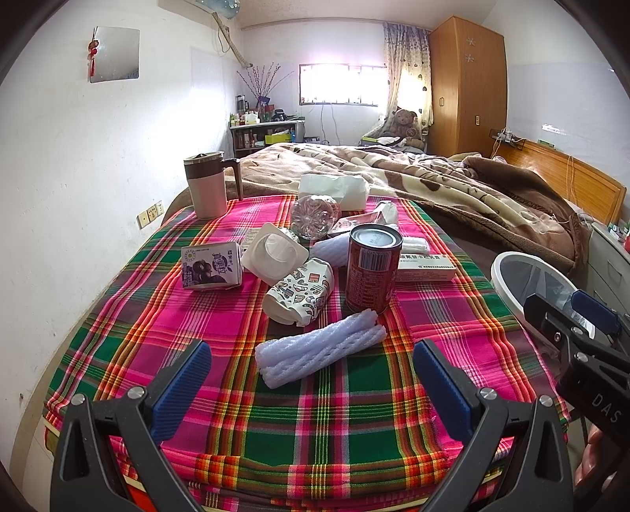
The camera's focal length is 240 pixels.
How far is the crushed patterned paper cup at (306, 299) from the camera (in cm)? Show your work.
Actual size ~ 5.3 cm
Endpoints: (287, 276), (318, 315)
Apparent size = sqrt((318 - 287)**2 + (315 - 276)**2) = 50 px
Distance = focal length * actual size / apparent size = 240 * 5.3 / 50 = 25.4 cm
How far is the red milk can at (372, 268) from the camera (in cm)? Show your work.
Actual size ~ 4.7 cm
Endpoints: (347, 266), (396, 270)
Apparent size = sqrt((396 - 347)**2 + (270 - 266)**2) = 49 px
Distance = focal length * actual size / apparent size = 240 * 4.7 / 49 = 23.0 cm
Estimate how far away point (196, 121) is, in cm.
152.0
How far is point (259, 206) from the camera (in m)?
0.502
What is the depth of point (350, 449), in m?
0.137
